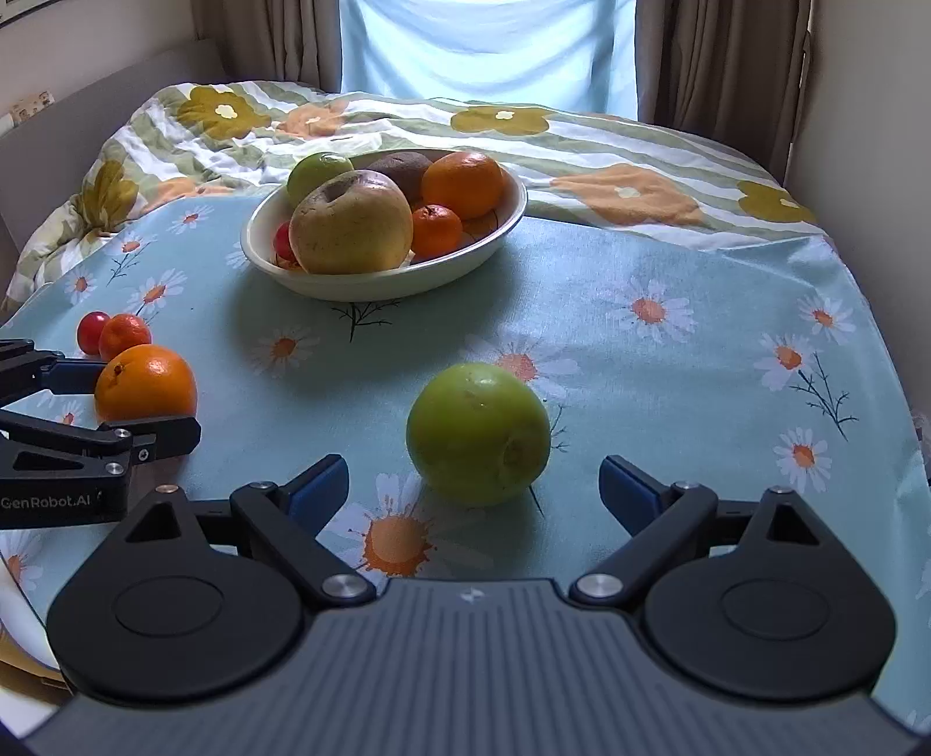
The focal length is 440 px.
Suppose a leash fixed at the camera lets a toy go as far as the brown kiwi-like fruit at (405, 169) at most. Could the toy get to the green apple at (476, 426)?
yes
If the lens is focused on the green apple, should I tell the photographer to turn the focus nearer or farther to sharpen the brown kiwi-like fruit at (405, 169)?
farther
